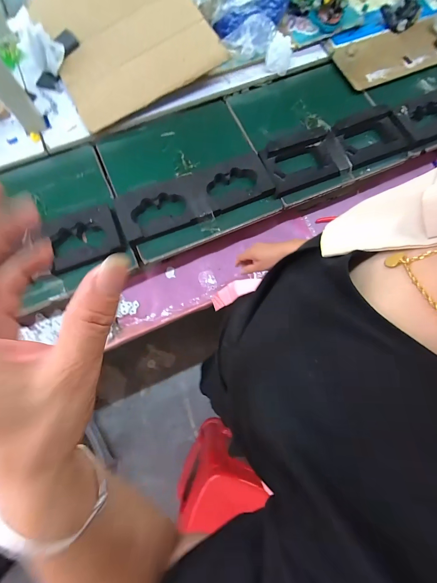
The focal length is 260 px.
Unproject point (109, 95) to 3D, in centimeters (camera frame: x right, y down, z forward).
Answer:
(-34.4, -61.7, 81.8)

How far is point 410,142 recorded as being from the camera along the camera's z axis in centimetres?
69.6

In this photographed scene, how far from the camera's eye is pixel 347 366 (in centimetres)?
16.1

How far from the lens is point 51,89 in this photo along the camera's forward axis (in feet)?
2.488

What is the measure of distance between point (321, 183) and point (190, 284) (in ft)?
1.458

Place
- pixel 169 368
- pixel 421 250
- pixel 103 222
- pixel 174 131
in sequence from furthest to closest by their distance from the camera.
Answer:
pixel 169 368 > pixel 174 131 > pixel 103 222 > pixel 421 250

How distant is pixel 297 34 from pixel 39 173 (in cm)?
82.6

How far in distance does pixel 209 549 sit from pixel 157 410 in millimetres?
1158

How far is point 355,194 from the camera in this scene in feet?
2.599

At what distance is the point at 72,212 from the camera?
2.240 ft

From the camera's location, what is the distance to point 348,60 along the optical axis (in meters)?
0.778

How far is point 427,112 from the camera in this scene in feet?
2.331

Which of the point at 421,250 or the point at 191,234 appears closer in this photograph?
the point at 421,250

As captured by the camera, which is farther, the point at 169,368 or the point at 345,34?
the point at 169,368

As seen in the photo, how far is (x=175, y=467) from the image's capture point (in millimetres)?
1123

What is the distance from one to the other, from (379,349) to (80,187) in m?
0.781

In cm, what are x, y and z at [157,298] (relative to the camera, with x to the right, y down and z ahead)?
(-16.9, 2.0, 71.4)

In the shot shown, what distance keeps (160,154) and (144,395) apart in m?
1.035

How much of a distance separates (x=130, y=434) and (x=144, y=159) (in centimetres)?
112.1

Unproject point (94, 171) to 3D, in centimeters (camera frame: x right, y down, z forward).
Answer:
(-33.4, -32.4, 69.9)

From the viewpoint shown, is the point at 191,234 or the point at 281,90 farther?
the point at 281,90

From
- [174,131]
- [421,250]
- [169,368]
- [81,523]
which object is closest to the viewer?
[81,523]

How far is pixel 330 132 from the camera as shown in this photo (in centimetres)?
68.6
